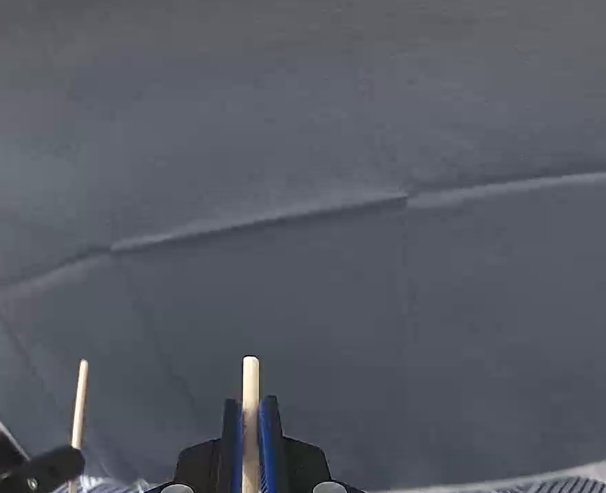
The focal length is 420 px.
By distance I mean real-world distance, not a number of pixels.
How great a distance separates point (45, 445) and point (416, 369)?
1.701 feet

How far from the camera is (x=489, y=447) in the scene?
334mm

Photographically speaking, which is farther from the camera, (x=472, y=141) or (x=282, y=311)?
(x=282, y=311)

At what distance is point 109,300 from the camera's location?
315 millimetres

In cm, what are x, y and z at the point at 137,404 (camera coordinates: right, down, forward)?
(-16.2, 15.5, 37.5)

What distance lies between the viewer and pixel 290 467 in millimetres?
84

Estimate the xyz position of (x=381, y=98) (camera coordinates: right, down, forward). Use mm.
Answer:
(45, -83, 224)

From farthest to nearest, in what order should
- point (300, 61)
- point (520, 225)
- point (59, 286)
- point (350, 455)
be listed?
1. point (350, 455)
2. point (59, 286)
3. point (520, 225)
4. point (300, 61)

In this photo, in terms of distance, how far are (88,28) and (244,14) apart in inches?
4.05

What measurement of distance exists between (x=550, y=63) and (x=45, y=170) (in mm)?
343

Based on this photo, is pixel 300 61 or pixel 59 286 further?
pixel 59 286

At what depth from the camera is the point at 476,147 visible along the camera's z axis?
0.227m

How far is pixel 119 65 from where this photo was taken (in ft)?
0.759

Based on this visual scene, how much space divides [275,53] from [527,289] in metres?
0.216

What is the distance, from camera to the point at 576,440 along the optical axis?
317 millimetres

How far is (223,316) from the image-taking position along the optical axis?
30.5 centimetres

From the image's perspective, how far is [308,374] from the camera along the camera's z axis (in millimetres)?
320

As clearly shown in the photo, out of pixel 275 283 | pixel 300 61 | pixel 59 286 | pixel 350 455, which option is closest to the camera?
pixel 300 61

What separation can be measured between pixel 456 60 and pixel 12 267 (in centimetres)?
38.1

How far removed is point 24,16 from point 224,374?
32.3cm

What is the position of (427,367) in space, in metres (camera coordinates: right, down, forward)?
(0.096, 0.088, 0.301)

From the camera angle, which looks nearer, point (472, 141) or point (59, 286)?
point (472, 141)

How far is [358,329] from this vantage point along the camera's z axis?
293 millimetres
